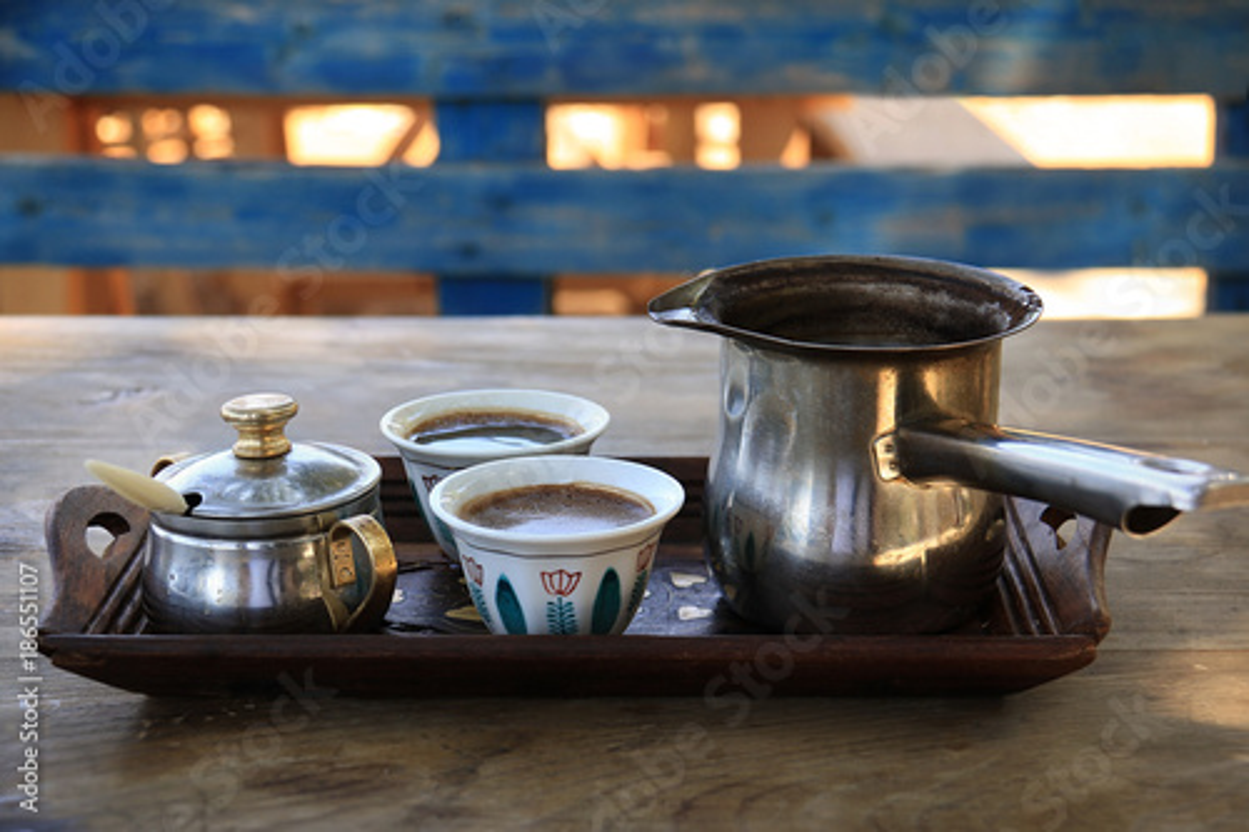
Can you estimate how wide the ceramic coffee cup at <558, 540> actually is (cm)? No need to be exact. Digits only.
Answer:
5
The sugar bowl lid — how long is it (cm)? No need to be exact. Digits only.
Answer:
6
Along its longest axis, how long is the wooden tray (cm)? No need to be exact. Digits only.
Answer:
27
